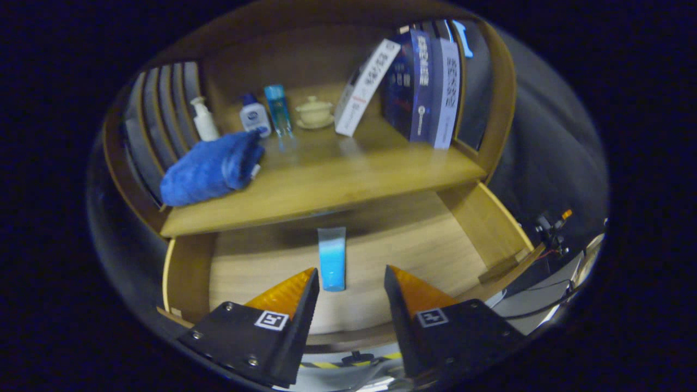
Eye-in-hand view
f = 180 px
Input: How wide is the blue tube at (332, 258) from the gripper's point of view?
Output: 4.0 cm
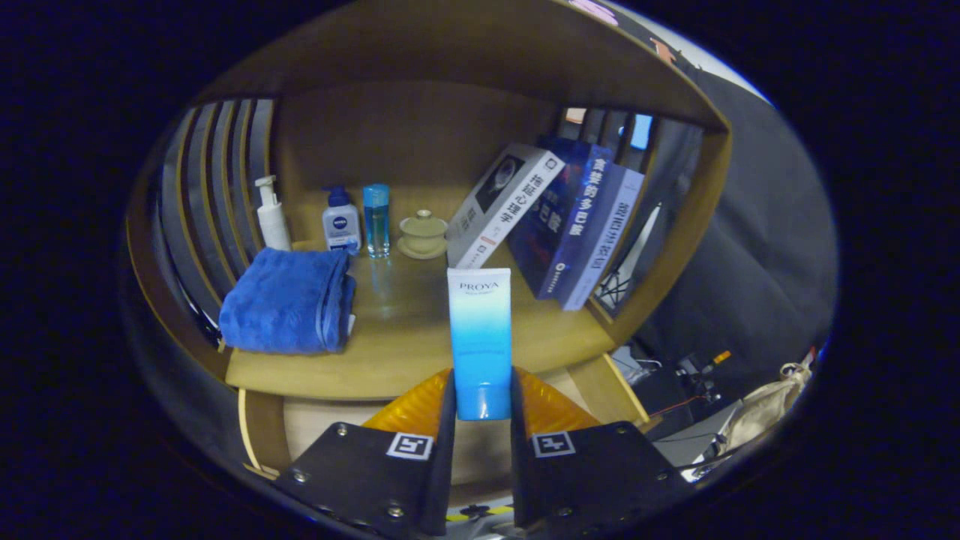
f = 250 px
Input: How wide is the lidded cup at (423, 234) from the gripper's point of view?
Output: 7.2 cm
